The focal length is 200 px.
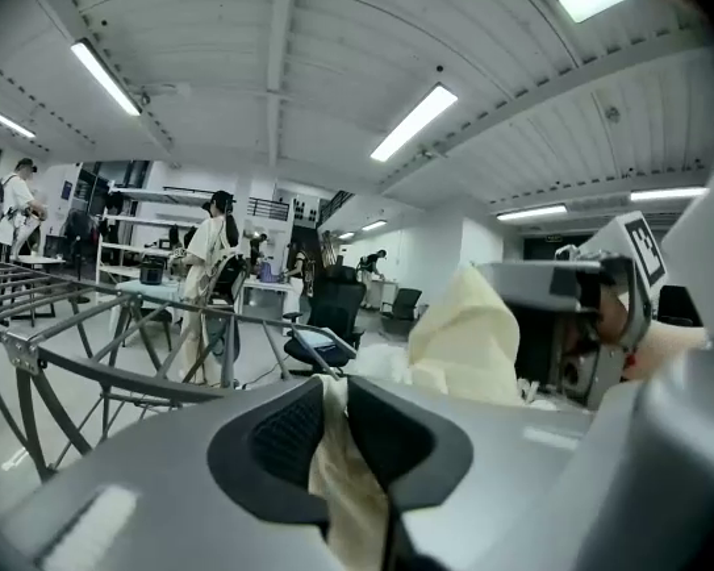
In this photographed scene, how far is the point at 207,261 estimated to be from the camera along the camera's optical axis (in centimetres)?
109.1

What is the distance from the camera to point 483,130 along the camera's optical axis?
1545mm

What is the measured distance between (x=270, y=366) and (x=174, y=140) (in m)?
3.92

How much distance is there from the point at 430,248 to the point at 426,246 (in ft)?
0.39

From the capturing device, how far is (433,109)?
123.5 centimetres

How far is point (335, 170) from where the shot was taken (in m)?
3.28

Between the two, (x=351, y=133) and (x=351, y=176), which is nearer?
(x=351, y=133)

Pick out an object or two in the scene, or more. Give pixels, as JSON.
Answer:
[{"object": "cloth", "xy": [354, 501]}]

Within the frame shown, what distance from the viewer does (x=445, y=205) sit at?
3.73 m

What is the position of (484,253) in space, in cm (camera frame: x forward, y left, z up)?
(360.7, -254.4, 62.1)

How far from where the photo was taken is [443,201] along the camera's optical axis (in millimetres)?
3782

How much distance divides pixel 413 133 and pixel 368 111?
662 mm

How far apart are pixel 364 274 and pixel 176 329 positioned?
12.669 feet

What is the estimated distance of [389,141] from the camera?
5.740 feet

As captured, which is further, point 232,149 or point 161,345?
point 232,149

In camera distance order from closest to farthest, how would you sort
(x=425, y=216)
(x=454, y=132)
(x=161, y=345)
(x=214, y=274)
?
(x=214, y=274), (x=161, y=345), (x=454, y=132), (x=425, y=216)

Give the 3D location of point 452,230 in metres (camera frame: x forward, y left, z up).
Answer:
(3.535, -1.833, 1.022)

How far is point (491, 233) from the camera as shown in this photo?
144.00 inches
